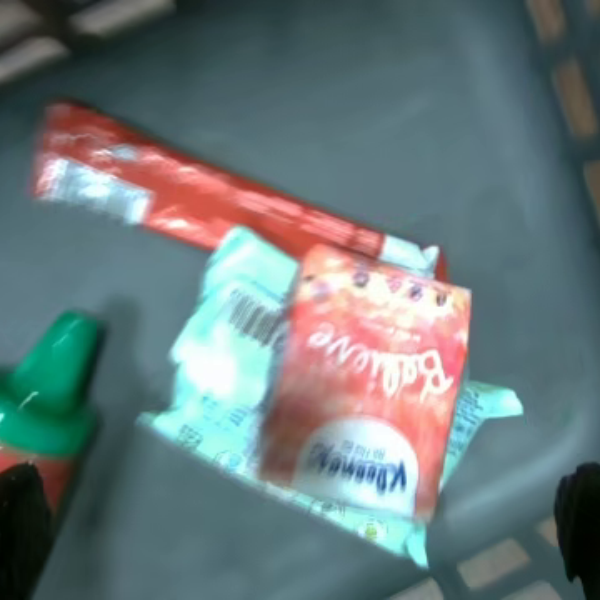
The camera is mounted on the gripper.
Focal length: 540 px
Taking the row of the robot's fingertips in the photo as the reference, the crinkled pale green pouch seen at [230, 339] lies above it.
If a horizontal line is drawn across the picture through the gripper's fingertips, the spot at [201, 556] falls below it.
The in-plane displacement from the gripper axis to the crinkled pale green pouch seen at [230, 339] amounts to 2.7 centimeters left and 2.1 centimeters down.
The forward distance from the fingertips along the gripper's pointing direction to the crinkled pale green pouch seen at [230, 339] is 9.1 centimeters.
